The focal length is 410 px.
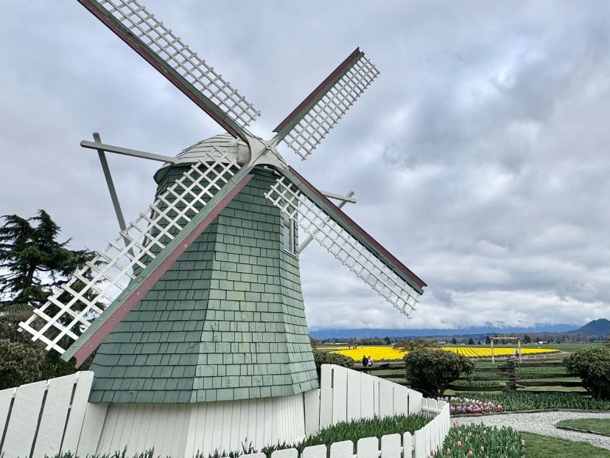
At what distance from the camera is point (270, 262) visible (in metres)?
7.54

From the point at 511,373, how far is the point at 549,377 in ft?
4.50

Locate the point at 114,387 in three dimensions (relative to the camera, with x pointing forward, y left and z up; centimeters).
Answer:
(643, 289, -241)

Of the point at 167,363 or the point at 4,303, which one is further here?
the point at 4,303

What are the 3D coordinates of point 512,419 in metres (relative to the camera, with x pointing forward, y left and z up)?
(11.75, -6.01, -5.50)

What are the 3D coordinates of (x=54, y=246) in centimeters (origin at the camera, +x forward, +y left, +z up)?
(2364, 1400, -98)

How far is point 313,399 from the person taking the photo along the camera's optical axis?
8015 millimetres

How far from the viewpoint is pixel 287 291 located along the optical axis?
7.71 m

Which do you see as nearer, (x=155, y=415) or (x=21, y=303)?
(x=155, y=415)

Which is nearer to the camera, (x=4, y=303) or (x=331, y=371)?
(x=331, y=371)

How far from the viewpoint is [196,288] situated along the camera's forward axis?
687 cm

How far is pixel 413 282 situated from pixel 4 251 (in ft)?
76.0

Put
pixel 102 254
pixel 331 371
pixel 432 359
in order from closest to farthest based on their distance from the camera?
1. pixel 102 254
2. pixel 331 371
3. pixel 432 359

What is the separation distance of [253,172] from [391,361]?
1886 cm

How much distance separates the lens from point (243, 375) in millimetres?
6484

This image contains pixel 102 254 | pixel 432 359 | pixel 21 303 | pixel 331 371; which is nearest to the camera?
pixel 102 254

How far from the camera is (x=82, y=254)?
23.3 metres

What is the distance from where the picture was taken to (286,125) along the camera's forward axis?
8650mm

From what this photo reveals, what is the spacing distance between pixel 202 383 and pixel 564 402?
13.3m

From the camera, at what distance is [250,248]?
24.4 ft

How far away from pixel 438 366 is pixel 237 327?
10182 mm

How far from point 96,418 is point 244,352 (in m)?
2.43

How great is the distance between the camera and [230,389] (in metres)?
6.32
